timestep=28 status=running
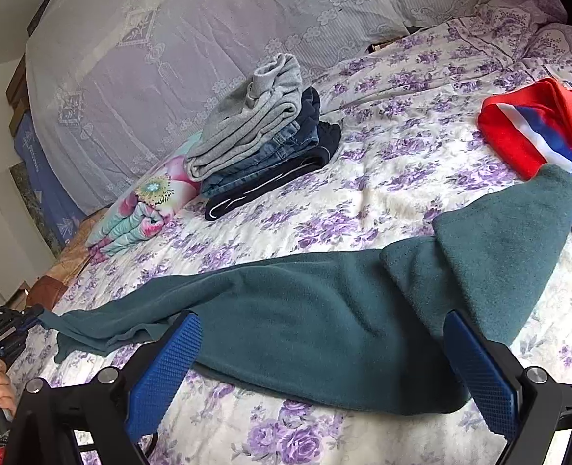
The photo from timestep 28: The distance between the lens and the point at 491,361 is 6.7 cm.
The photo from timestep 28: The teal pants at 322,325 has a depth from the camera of 18.3 cm.
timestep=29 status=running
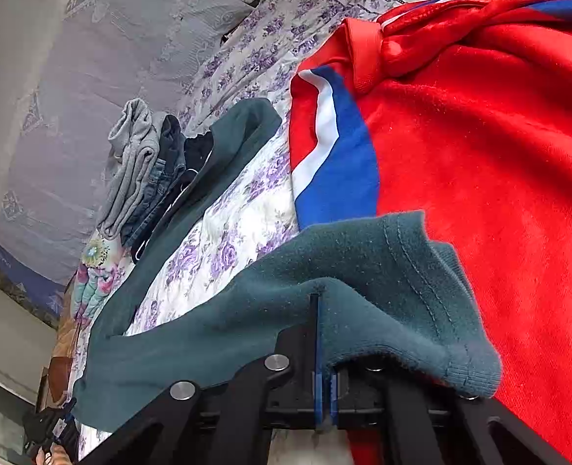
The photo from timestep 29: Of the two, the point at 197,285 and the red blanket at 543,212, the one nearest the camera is the red blanket at 543,212.
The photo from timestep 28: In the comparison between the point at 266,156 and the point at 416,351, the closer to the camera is the point at 416,351.
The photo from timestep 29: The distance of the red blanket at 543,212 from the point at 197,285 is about 26.7 cm.
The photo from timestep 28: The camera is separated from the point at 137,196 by 61.8 cm.
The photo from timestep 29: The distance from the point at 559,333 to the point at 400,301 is 5.4 cm.
